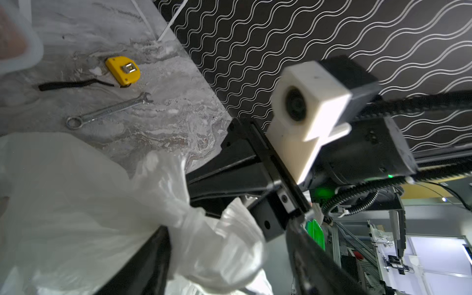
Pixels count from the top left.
Stitching this image onto the right end of a panorama, would the tape measure sit nearer the stitch line than the far edge?
A) yes
B) no
A
Where, right or left, would the tape measure be in a left-right mirrored copy of the picture?
A) right
B) left
A
Suppose a hand presses on the camera-view left side of the metal spanner and shoves it sideways; will the metal spanner go away from the gripper or toward the gripper?
A) away from the gripper
B) toward the gripper
B
If the camera panned right, would the metal spanner's distance from the centre of the view grow?
A) yes
B) no
A
